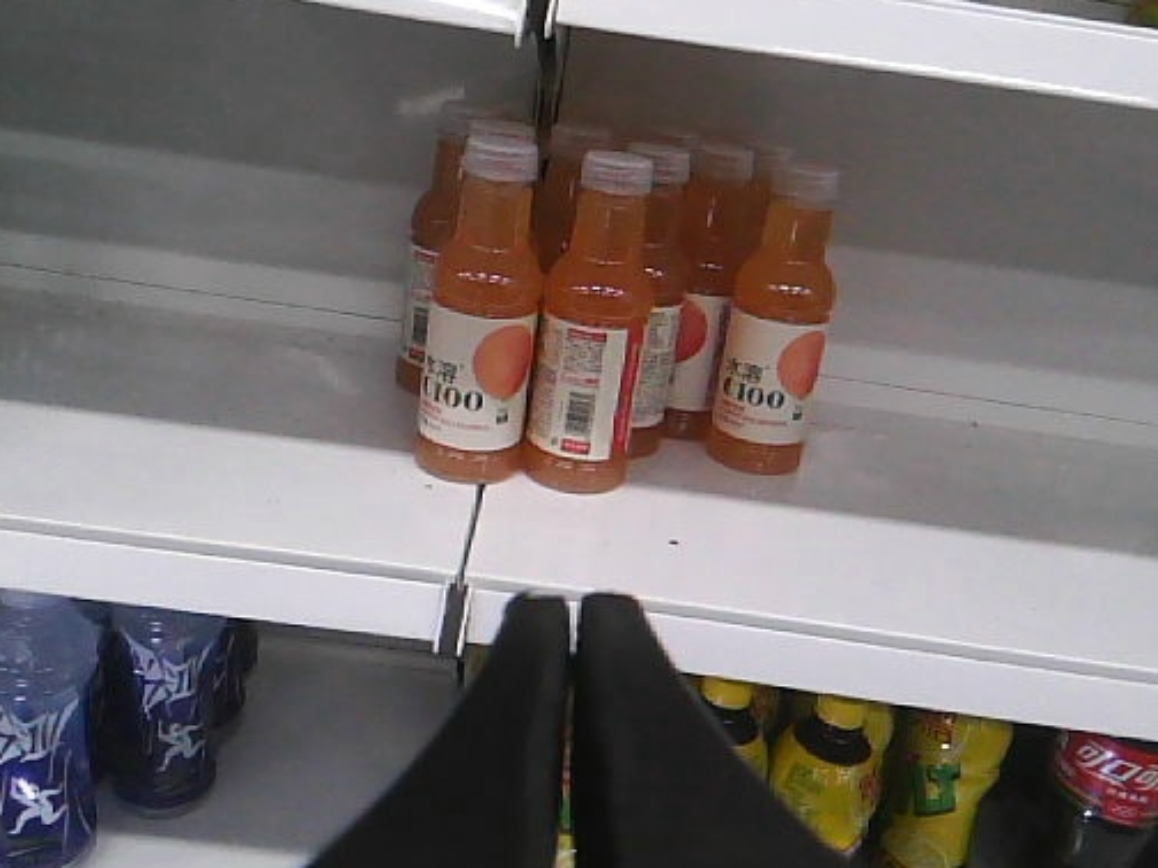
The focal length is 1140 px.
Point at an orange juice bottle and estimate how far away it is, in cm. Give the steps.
Location: (600, 301)
Opposite edges: (573, 489), (617, 152)
Size in the image = sqrt((617 - 573)**2 + (489 - 152)**2) = 340 px
Actual size ~ 19.7 cm
Depth = focal length * actual size / size in the image = 1140 * 19.7 / 340 = 66.1 cm
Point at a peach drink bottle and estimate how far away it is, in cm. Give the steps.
Location: (784, 285)
Opposite edges: (746, 471), (812, 163)
Size in the image = sqrt((812 - 746)**2 + (471 - 163)**2) = 315 px
Actual size ~ 19.9 cm
Depth = focal length * actual size / size in the image = 1140 * 19.9 / 315 = 72.0 cm
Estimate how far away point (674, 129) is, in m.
0.825
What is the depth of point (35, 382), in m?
0.716
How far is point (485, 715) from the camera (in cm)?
9.0
